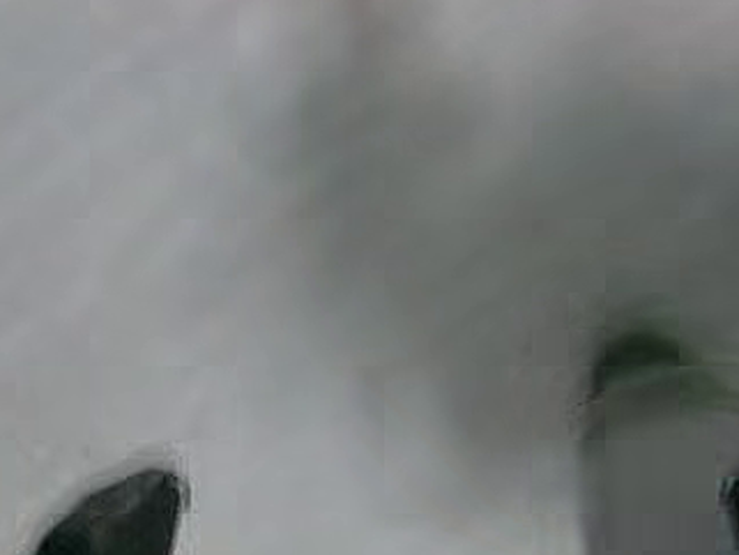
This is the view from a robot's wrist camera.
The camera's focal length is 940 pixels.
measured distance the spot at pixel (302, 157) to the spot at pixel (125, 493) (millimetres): 509
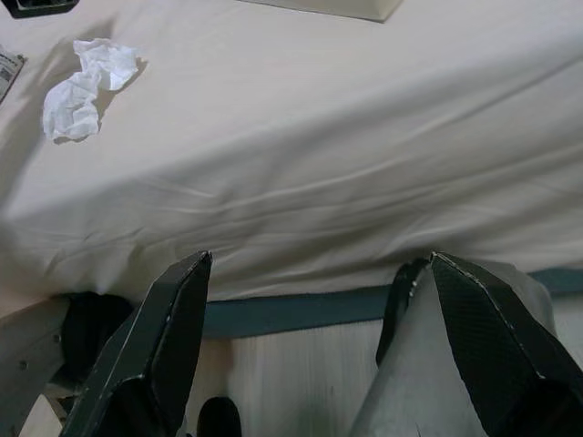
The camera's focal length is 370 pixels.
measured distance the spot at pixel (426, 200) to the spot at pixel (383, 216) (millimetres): 27
